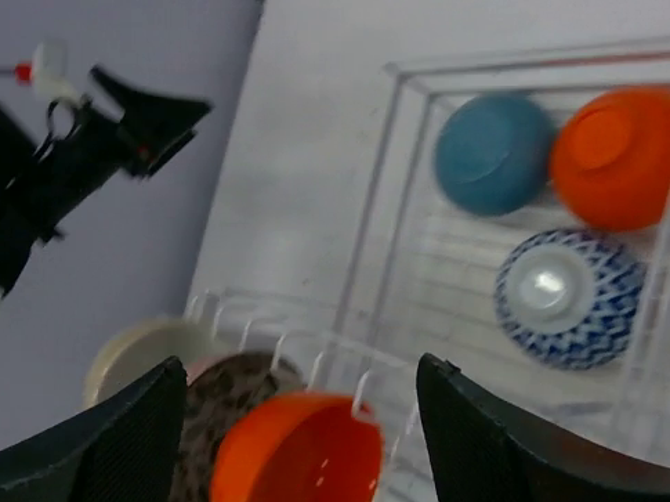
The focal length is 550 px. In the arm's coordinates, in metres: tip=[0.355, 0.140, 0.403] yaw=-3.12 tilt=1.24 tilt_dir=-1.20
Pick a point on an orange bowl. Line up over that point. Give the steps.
Orange bowl: pixel (294, 477)
Spot straight below the gripper: (660, 381)
Gap right in the image ≈ -0.133 m
Gap up in the image ≈ -0.057 m
Image right, in the arm's axes = (cos(yaw), sin(yaw)) = (cos(-3.12), sin(-3.12)) = (-1.000, -0.022)
Image up, in the arm's axes = (-sin(yaw), cos(yaw)) = (0.022, -1.000)
Move = gap right · image right + gap up · image up = -0.133 · (-1.000, -0.022) + (-0.057) · (0.022, -1.000) = (0.132, 0.060) m
Target = tip + move = (0.355, 0.140) + (0.132, 0.060) = (0.487, 0.200) m
Length of the move = √(0.132² + 0.060²) = 0.145 m
Lined up before the move (within 0.02 m)? 0.145 ≥ 0.02, so no
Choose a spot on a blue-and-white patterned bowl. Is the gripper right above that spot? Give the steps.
Blue-and-white patterned bowl: pixel (568, 286)
Spot straight below the gripper: (660, 381)
Gap right in the image ≈ -0.030 m
Gap up in the image ≈ 0.067 m
Image right, in the arm's axes = (cos(yaw), sin(yaw)) = (cos(-3.12), sin(-3.12)) = (-1.000, -0.022)
Image up, in the arm's axes = (-sin(yaw), cos(yaw)) = (0.022, -1.000)
Move = gap right · image right + gap up · image up = -0.030 · (-1.000, -0.022) + 0.067 · (0.022, -1.000) = (0.031, -0.066) m
Target = tip + move = (0.355, 0.140) + (0.031, -0.066) = (0.386, 0.074) m
Length of the move = √(0.031² + (-0.066)²) = 0.073 m
Lined up (within 0.02 m)? 0.073 ≥ 0.02, so no
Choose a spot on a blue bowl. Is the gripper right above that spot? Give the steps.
Blue bowl: pixel (495, 143)
Spot straight below the gripper: (660, 381)
Gap right in the image ≈ -0.080 m
Gap up in the image ≈ 0.201 m
Image right, in the arm's axes = (cos(yaw), sin(yaw)) = (cos(-3.12), sin(-3.12)) = (-1.000, -0.022)
Image up, in the arm's axes = (-sin(yaw), cos(yaw)) = (0.022, -1.000)
Move = gap right · image right + gap up · image up = -0.080 · (-1.000, -0.022) + 0.201 · (0.022, -1.000) = (0.084, -0.199) m
Target = tip + move = (0.355, 0.140) + (0.084, -0.199) = (0.439, -0.059) m
Length of the move = √(0.084² + (-0.199)²) = 0.216 m
Lined up (within 0.02 m)? 0.216 ≥ 0.02, so no
